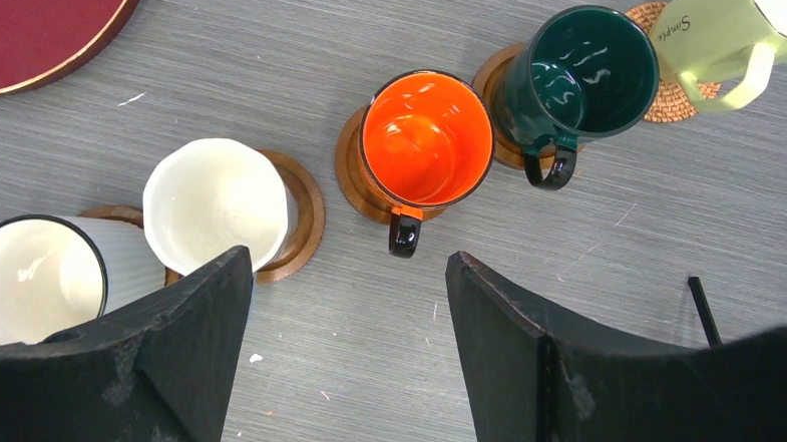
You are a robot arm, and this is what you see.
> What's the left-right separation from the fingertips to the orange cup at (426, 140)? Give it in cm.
Around 6.1 cm right.
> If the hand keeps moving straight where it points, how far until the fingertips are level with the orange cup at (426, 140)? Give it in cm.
19.0 cm more.
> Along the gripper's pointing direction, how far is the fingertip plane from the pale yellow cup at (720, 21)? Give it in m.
The pale yellow cup at (720, 21): 0.193 m.
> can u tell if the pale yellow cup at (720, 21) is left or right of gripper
Right, judging by the image.
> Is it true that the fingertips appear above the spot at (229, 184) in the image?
No.
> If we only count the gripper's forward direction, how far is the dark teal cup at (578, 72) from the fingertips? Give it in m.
0.222 m.
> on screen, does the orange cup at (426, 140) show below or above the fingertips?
The orange cup at (426, 140) appears above the fingertips in the image.
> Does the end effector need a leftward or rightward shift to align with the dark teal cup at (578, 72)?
Looks like right.
